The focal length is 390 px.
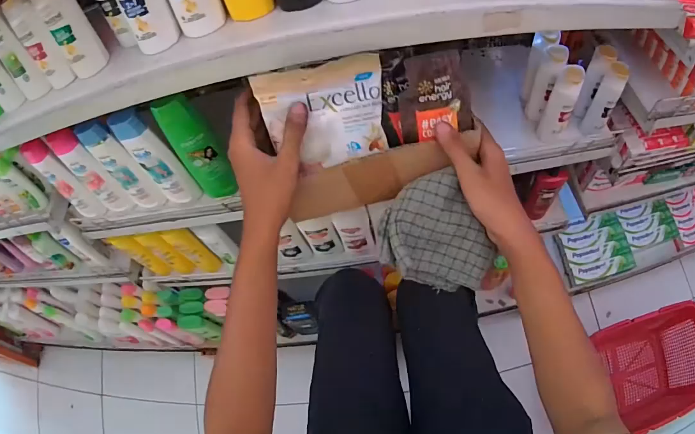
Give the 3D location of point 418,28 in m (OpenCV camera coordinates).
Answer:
(0.058, -0.157, 0.296)

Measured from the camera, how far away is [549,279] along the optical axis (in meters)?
0.34

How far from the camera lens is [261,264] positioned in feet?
1.17

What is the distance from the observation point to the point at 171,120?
407 mm

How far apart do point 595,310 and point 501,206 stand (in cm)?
89.8

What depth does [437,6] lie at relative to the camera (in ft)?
0.98

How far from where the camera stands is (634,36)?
496 mm

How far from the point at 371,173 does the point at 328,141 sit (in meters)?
0.05

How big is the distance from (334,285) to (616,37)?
651 mm

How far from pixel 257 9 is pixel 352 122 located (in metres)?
0.14

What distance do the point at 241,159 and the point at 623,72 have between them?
484mm

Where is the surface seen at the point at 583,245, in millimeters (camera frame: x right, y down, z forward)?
(620, 93, 904)

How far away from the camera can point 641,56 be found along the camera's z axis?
0.48 metres

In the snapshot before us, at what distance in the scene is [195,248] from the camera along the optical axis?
26.54 inches

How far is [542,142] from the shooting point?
494 millimetres

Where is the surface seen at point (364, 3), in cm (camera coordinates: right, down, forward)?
(1.3, -18.7, 30.8)

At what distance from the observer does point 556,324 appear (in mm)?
339
